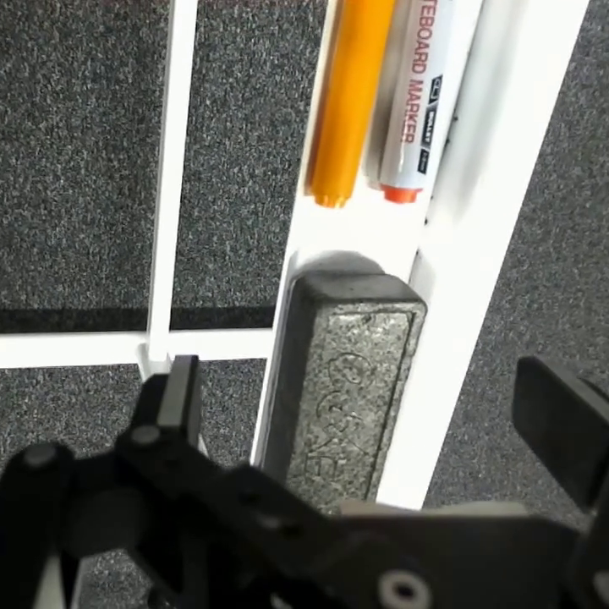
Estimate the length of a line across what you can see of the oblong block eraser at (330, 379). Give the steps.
Real span ≈ 5.8 cm
Edge pixels: (271, 363), (399, 399)
Span in pixels = √((399 − 271)² + (399 − 363)²) = 133 px
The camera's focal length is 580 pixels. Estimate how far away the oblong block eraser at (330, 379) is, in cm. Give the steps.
Depth = focal length × real span ÷ span in pixels = 580 × 5.8 ÷ 133 = 25.3 cm
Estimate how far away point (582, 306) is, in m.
1.44
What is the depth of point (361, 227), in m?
0.24
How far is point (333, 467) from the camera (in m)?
0.26
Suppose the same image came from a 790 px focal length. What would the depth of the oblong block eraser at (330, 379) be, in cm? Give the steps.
Depth = focal length × real span ÷ span in pixels = 790 × 5.8 ÷ 133 = 34.5 cm
